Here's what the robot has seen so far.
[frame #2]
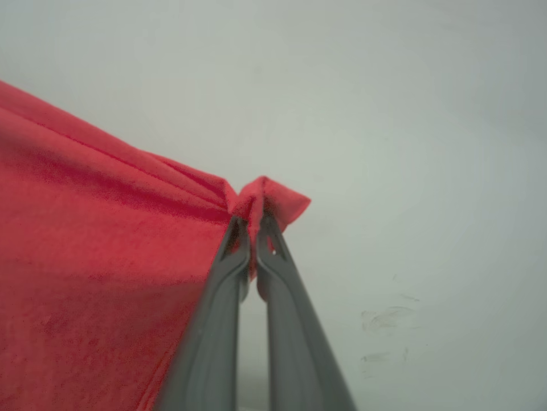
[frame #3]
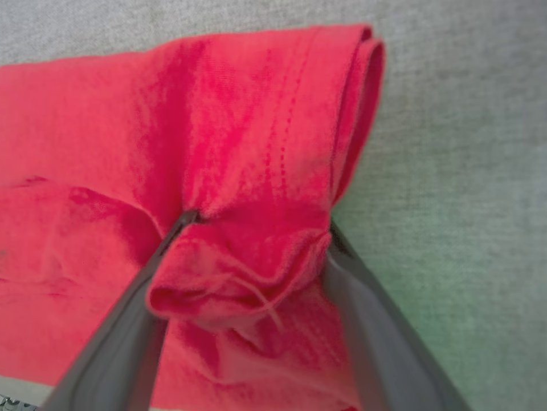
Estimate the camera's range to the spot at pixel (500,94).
The camera is separated from the spot at pixel (500,94) by 7.7 centimetres.
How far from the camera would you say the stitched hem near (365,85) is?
The stitched hem near (365,85) lies at roughly 7.9 centimetres from the camera.
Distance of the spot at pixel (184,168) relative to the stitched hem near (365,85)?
The segment joining the stitched hem near (365,85) and the spot at pixel (184,168) has a length of 6.1 centimetres.
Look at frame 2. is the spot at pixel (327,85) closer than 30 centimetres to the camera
No.
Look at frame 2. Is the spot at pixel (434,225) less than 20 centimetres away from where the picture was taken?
No.
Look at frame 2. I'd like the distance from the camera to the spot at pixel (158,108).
The spot at pixel (158,108) has a depth from the camera of 35.0 centimetres.
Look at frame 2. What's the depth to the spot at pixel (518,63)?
The estimated depth of the spot at pixel (518,63) from the camera is 36.8 centimetres.
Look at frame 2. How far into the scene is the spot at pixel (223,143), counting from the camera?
The spot at pixel (223,143) is at a depth of 36.9 centimetres.
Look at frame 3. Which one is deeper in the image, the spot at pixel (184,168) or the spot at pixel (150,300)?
Given the spot at pixel (150,300) and the spot at pixel (184,168), the farther one from the lens is the spot at pixel (184,168).
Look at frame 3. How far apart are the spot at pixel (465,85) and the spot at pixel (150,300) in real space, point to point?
distance from the spot at pixel (465,85) to the spot at pixel (150,300) is roughly 10.2 centimetres
